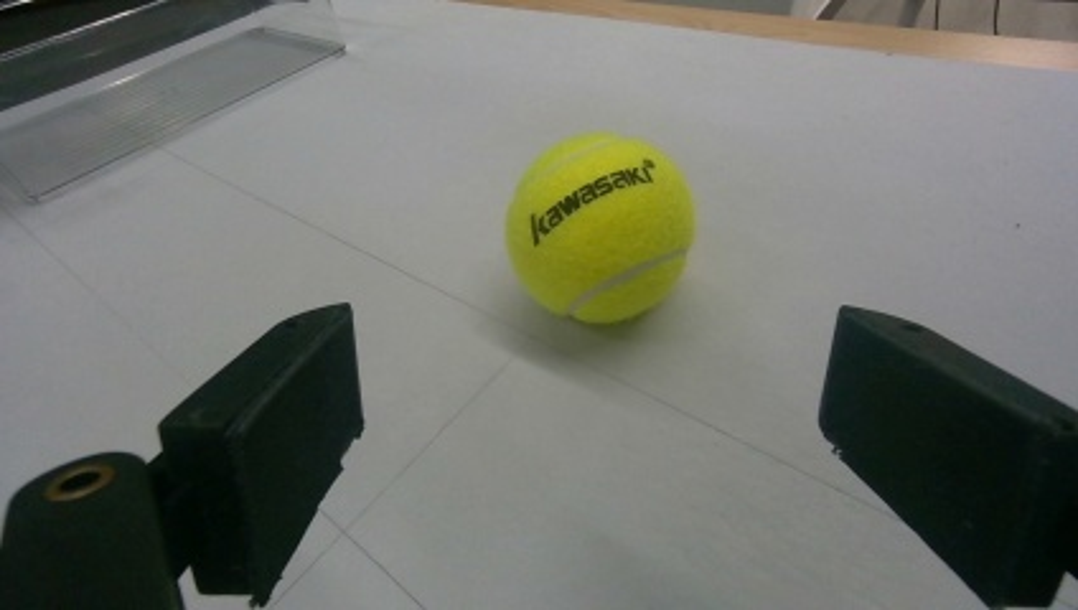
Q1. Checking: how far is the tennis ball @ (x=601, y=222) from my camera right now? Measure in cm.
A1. 16.7

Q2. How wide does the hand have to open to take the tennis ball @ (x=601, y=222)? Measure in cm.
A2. 6.1

